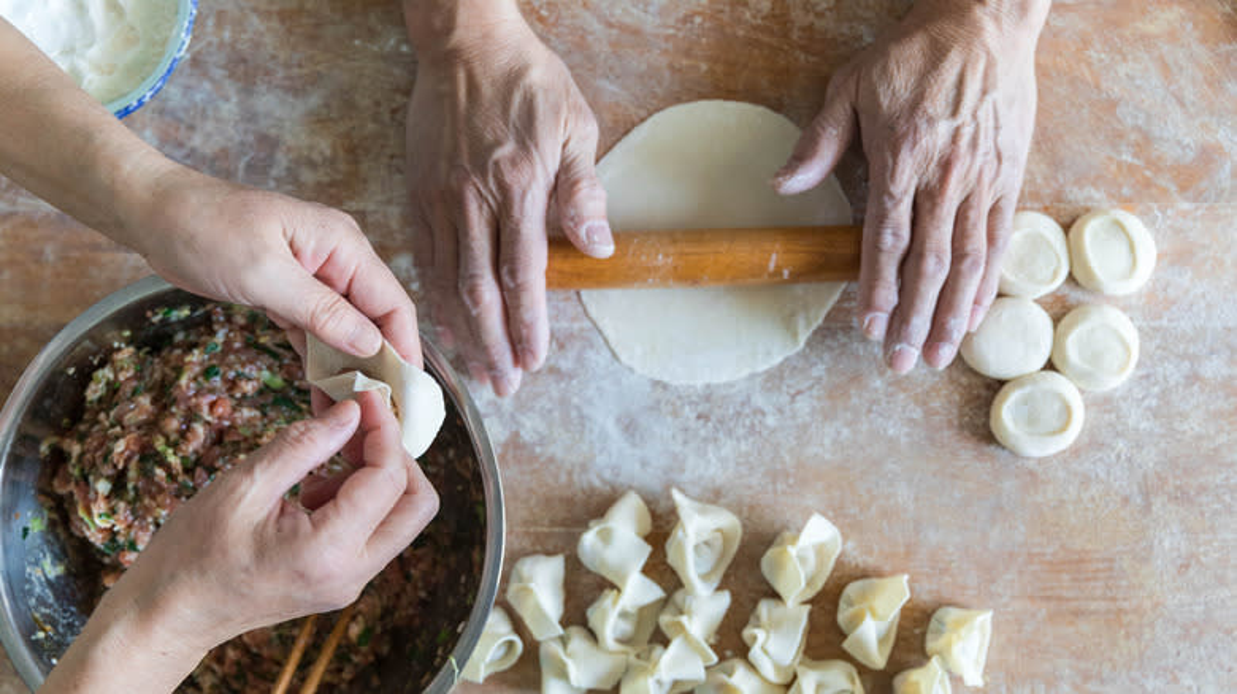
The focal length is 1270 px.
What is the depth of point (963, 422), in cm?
64.9
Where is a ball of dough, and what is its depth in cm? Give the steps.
Location: (1037, 414)
Opposite edges: (991, 428), (1080, 400)
Span in pixels = sqrt((1080 - 991)^2 + (428 - 400)^2) = 93 px
Real span: about 4.7 cm
Depth = focal length * real span / span in pixels = 1270 * 4.7 / 93 = 64.2 cm
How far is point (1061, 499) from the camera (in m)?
0.65
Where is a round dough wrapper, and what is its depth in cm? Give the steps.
Location: (711, 194)
Opposite edges: (704, 381), (714, 102)
Span in pixels = sqrt((714 - 704)^2 + (381 - 102)^2) = 279 px
Real span: about 14.3 cm
Depth = focal length * real span / span in pixels = 1270 * 14.3 / 279 = 65.1 cm
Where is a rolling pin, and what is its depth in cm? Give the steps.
Location: (711, 259)
Opposite edges: (546, 271), (857, 249)
Span in pixels = sqrt((857 - 546)^2 + (271 - 249)^2) = 312 px
Real span: about 15.1 cm
Depth = focal length * real span / span in pixels = 1270 * 15.1 / 312 = 61.5 cm
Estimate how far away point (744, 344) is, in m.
0.65
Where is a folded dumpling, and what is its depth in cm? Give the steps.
Location: (384, 381)
Opposite edges: (305, 343), (441, 420)
Span in pixels = sqrt((441 - 305)^2 + (420 - 343)^2) = 156 px
Real span: about 6.4 cm
Depth = focal length * real span / span in pixels = 1270 * 6.4 / 156 = 52.1 cm
